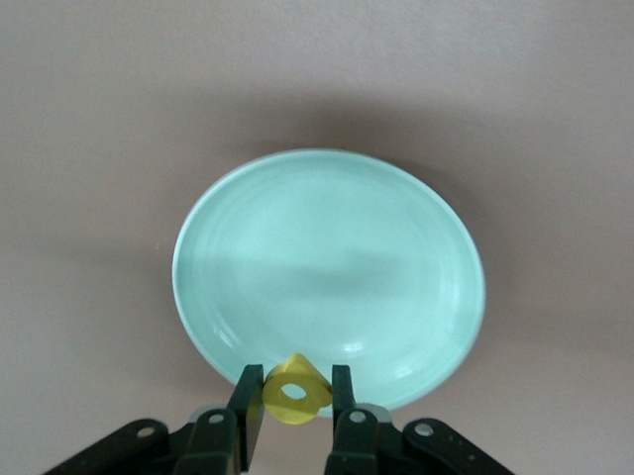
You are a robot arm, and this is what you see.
[INFO] the point at [6, 263] range from camera (m): 0.290
[INFO] sensor-to-green plate at pixel [327, 219] distance (m): 0.242
[INFO] deeper of the point at [385, 263] and the point at [154, 407]: point at [154, 407]
[INFO] the point at [276, 69] depth value (m): 0.212
